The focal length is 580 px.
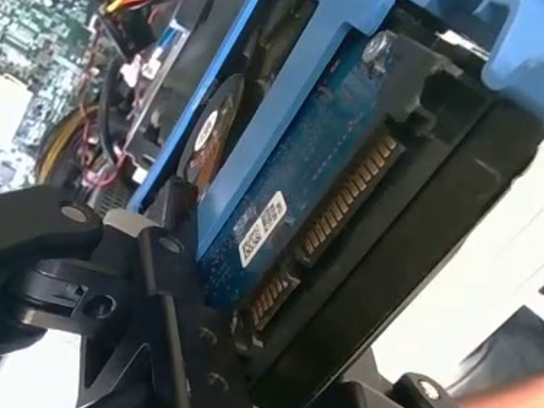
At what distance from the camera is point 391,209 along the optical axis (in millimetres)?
96

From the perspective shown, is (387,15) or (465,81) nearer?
(465,81)

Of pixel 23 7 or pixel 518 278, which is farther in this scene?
pixel 518 278

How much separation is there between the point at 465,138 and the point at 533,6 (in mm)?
20

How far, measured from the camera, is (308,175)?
11.2cm

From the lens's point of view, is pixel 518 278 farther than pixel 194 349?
Yes

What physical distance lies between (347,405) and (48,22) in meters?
0.335

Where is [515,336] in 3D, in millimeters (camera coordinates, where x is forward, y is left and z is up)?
(689, -283, -156)

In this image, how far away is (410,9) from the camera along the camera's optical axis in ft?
0.363

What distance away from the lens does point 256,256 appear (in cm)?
11.5

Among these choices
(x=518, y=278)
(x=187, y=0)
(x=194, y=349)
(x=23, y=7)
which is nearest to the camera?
(x=194, y=349)

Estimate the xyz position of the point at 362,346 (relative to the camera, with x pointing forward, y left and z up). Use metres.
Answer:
(0.101, -0.016, -0.025)

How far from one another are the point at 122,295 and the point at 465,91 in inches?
2.66

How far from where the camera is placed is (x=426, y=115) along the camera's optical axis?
0.312 feet

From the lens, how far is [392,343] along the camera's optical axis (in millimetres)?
519

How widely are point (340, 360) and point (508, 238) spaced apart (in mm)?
417

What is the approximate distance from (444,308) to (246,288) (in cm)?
42.9

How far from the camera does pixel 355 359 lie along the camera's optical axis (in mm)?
102

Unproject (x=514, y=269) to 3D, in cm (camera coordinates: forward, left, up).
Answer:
(49.4, -19.9, -5.6)

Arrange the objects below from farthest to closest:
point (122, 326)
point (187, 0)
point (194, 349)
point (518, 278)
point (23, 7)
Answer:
point (518, 278) > point (23, 7) > point (187, 0) > point (122, 326) > point (194, 349)

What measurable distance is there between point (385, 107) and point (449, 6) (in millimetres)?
21

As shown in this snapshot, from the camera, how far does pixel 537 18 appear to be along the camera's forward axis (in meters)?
0.087

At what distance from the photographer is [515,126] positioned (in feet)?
0.292
